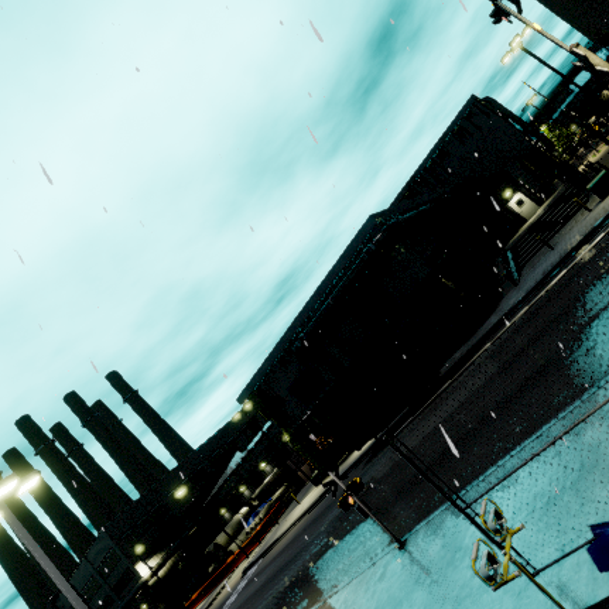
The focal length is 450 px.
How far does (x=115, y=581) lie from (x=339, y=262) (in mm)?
56754

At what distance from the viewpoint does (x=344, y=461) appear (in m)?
39.8

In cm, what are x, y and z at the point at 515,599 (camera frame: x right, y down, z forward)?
(338, 463, 745)

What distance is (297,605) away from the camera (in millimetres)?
20056

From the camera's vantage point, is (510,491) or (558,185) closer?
(510,491)

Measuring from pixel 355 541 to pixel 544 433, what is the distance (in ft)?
37.7

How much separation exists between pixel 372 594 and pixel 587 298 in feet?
39.0

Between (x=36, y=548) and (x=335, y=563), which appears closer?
(x=36, y=548)

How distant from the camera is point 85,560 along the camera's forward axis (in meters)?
66.7

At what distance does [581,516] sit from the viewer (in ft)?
24.2

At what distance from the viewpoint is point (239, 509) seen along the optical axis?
2508 inches

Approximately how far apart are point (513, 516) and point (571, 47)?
9275mm

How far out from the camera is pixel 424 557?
1161 cm

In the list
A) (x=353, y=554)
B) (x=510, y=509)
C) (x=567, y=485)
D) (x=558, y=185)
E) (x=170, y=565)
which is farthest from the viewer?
(x=170, y=565)

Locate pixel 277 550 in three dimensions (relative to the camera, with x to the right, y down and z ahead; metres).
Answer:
(-1.83, 18.59, 37.06)

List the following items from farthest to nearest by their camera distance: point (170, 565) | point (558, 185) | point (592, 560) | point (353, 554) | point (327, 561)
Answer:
point (170, 565), point (558, 185), point (327, 561), point (353, 554), point (592, 560)

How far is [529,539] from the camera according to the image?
8238 millimetres

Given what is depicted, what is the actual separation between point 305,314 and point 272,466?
2919cm

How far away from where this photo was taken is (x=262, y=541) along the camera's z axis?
5090 cm

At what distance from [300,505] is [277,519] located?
9356 mm

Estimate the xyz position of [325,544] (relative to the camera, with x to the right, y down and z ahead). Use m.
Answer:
(1.19, 11.76, 23.78)

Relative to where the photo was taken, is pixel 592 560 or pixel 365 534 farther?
pixel 365 534

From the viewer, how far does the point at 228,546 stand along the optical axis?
55783 mm
